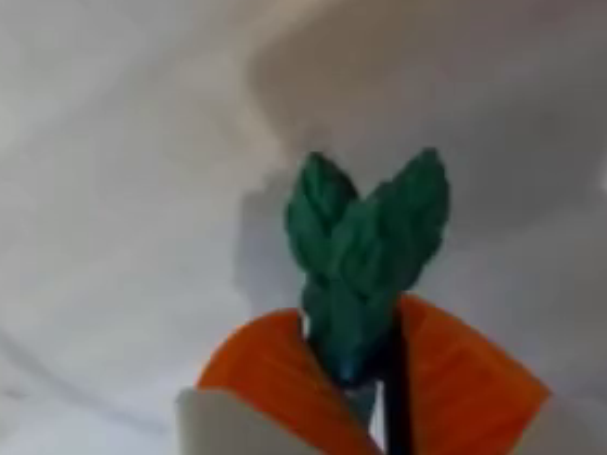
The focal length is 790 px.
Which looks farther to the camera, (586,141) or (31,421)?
(31,421)

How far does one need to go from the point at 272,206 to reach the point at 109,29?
7.0 centimetres

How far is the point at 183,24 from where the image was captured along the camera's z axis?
0.222m

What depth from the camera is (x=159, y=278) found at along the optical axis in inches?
10.07

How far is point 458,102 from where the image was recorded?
226 mm

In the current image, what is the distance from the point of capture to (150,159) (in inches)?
9.41

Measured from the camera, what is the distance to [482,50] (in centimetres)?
22.0

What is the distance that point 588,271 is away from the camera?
0.796 ft

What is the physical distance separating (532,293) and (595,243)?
0.071 ft

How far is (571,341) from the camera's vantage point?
0.826 feet

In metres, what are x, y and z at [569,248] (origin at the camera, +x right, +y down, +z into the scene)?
(0.073, 0.006, 0.241)

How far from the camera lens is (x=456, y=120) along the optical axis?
22.8 centimetres

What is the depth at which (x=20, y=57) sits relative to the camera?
0.228 metres

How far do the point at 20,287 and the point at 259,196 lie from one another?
0.299 ft

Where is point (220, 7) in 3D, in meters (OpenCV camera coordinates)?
(-0.023, -0.060, 0.219)

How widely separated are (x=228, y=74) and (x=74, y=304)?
96 millimetres

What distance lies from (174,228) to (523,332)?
0.361 ft

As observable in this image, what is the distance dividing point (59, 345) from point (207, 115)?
0.102 metres

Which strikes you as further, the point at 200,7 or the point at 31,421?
the point at 31,421

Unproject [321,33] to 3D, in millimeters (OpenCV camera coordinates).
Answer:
(4, -52, 221)
